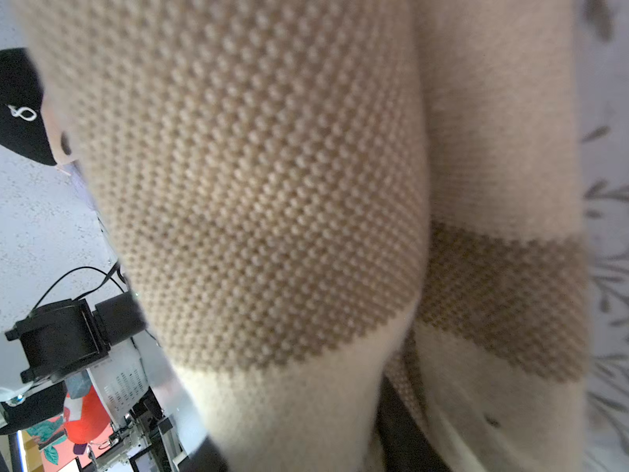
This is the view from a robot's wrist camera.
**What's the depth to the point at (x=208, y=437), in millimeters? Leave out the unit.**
67

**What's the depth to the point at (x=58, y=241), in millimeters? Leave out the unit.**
569

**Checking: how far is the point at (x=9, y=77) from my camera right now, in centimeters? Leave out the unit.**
27.4

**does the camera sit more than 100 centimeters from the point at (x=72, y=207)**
nope

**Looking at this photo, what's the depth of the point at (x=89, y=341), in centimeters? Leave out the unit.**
34.2

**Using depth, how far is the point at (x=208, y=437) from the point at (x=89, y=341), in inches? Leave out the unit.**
15.3

